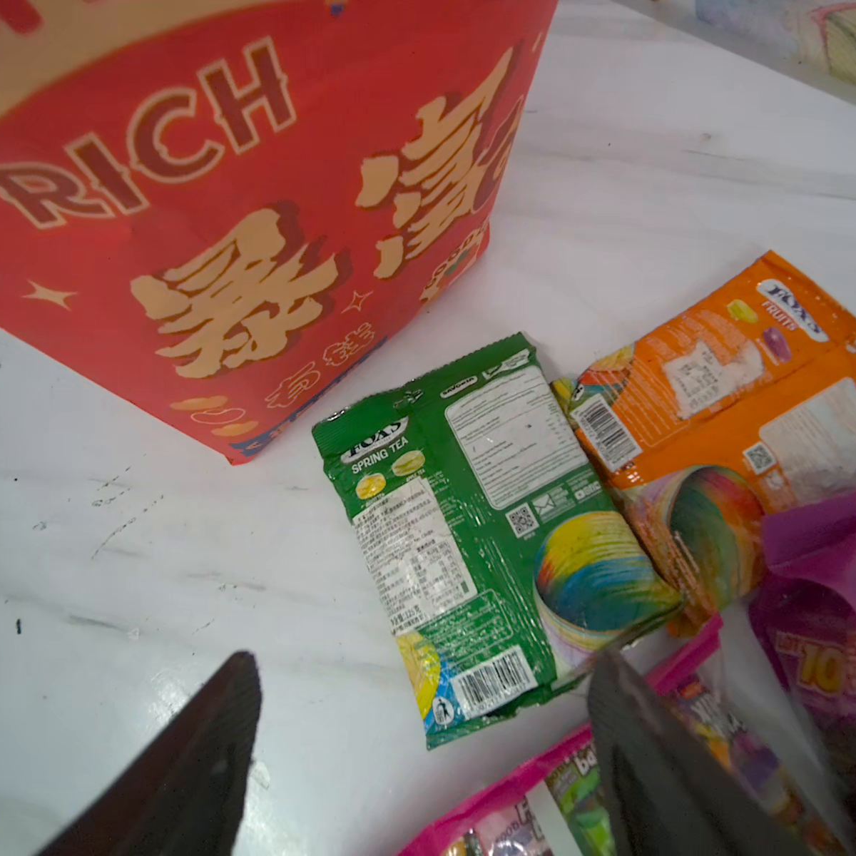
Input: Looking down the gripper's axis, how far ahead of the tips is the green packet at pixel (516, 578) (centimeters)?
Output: About 10.6cm
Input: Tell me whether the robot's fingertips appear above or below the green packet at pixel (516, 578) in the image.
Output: Below
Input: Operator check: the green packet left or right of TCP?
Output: Right
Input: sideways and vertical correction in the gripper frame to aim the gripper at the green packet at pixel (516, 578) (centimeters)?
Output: Right: 4.3cm and down: 7.8cm
